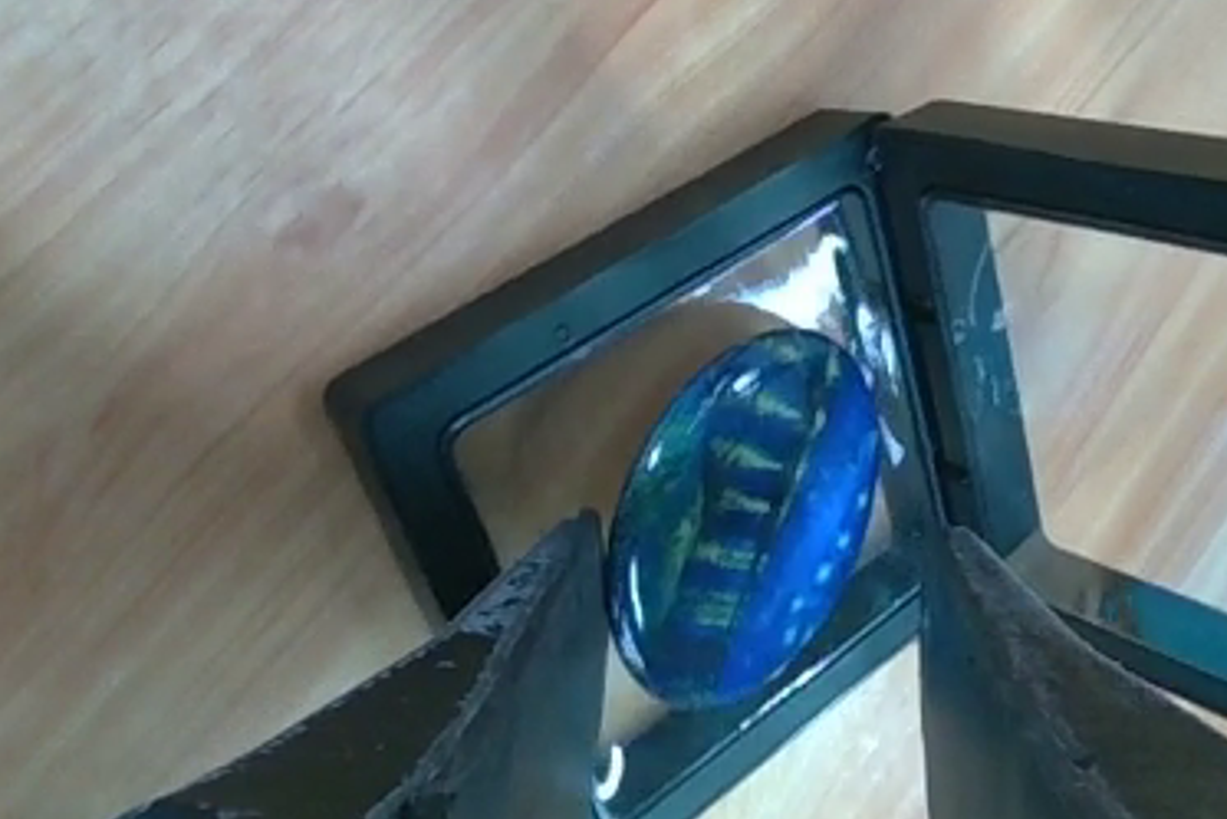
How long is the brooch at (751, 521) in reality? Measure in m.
Roughly 0.043 m.
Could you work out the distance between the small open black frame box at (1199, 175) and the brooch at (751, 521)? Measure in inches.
Roughly 2.2 in.
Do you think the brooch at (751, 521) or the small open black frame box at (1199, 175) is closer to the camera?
The small open black frame box.
